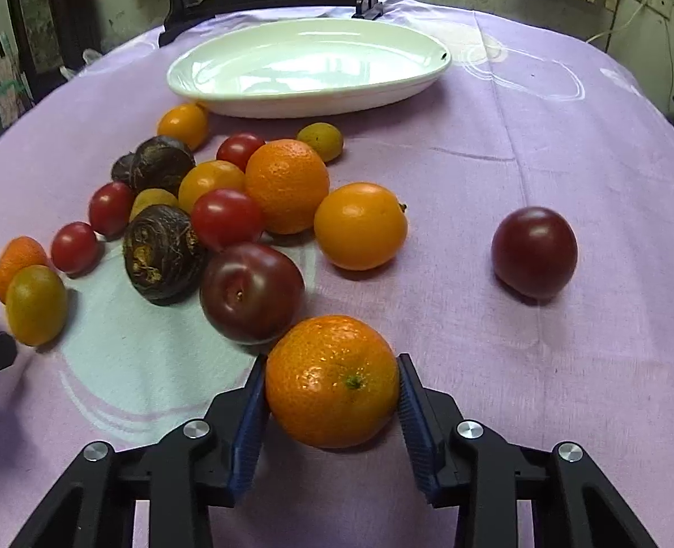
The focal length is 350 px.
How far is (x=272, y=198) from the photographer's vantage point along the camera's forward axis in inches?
5.76

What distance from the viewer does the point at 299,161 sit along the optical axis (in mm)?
147

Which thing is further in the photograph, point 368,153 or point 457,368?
point 368,153

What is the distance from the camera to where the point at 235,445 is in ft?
0.24

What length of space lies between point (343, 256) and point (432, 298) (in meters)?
0.04

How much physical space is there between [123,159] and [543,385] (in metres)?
0.27

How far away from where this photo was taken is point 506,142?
218 millimetres

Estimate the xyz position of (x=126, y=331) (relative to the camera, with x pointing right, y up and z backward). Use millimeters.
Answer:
(-98, -27, -140)

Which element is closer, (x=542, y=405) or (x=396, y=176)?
(x=542, y=405)

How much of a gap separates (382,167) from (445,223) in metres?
0.06

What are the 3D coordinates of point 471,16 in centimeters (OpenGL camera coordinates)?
(21.5, 41.1, -41.5)

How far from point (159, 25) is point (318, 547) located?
5.304 ft

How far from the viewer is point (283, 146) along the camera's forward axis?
0.495 ft

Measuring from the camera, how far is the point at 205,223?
5.18 inches

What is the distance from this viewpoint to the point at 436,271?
0.16 metres

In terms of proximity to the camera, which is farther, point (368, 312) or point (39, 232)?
point (39, 232)

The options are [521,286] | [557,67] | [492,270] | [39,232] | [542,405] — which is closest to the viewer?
[542,405]

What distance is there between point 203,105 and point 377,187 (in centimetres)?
15.6

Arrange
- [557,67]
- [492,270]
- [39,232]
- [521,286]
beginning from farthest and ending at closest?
[557,67] → [39,232] → [492,270] → [521,286]

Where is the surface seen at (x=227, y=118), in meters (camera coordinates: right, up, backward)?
(-0.086, 0.124, -0.248)

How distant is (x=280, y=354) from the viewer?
4.07 inches

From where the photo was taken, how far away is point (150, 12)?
99.3 cm
